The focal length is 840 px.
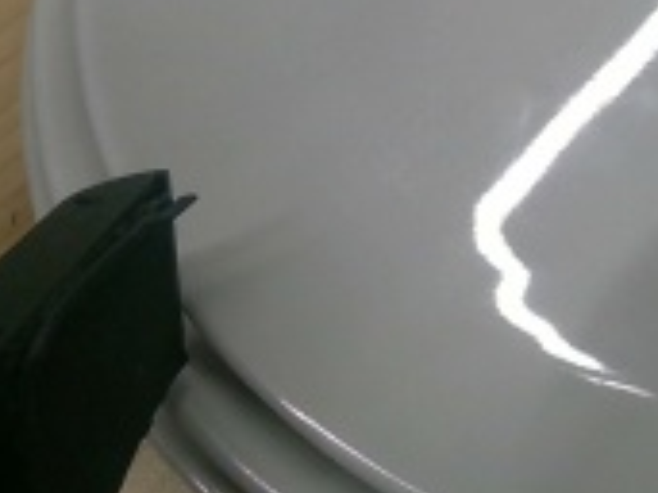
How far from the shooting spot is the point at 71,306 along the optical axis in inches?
2.87

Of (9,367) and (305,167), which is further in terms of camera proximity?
(305,167)

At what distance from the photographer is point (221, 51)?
133 millimetres

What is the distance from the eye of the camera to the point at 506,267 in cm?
10.9

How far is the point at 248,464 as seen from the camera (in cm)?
9.7

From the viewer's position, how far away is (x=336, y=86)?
12.9cm

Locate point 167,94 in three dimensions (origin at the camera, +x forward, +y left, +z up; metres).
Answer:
(0.128, 0.024, 0.023)

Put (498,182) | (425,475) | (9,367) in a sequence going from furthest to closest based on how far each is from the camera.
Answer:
(498,182) → (425,475) → (9,367)

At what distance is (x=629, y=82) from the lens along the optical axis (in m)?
0.124

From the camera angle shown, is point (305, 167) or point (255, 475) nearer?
point (255, 475)

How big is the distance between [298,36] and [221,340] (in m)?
0.056

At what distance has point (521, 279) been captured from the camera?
0.107 m

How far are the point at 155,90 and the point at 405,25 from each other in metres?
0.042

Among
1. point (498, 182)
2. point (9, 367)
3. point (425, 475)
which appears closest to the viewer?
point (9, 367)

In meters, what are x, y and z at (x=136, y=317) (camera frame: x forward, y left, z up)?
(0.085, 0.019, -0.007)

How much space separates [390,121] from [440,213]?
19 mm

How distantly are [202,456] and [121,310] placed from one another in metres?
0.026

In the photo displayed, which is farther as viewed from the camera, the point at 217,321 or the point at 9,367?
the point at 217,321

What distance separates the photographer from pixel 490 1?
136 millimetres

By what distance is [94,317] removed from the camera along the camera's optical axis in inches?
3.03

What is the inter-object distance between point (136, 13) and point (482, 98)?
5.7 centimetres

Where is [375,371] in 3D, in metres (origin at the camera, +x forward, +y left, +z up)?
(0.101, -0.006, -0.015)
